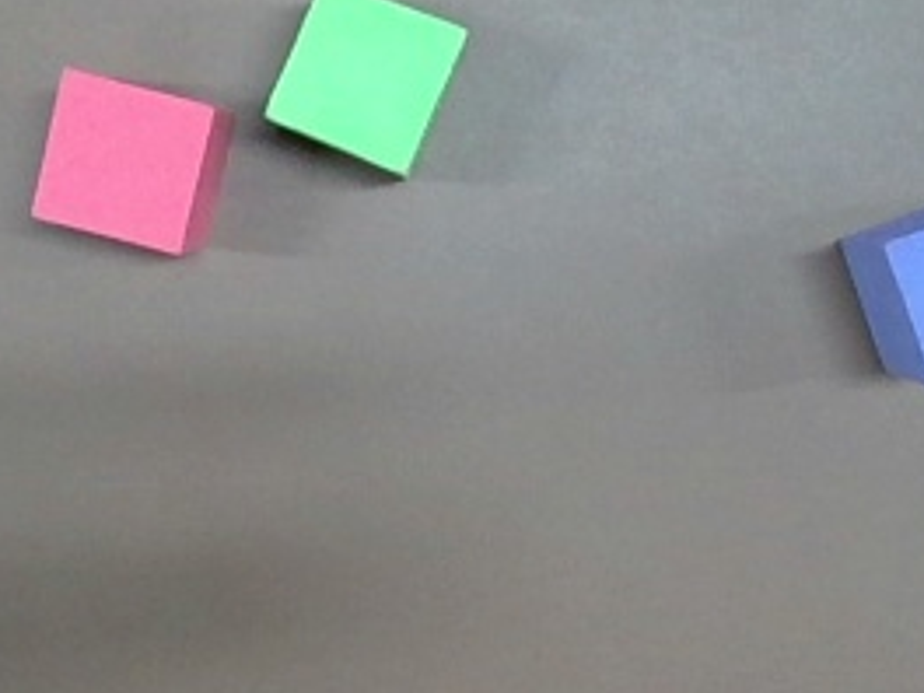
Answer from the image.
If the deep pink block at <134, 155> were pushed sideways toward the image's nearest edge, would it go right or left? left
Starting at the green block at <365, 68> in the picture, which direction, left or right, leads horizontally to the deep pink block at <134, 155>? left
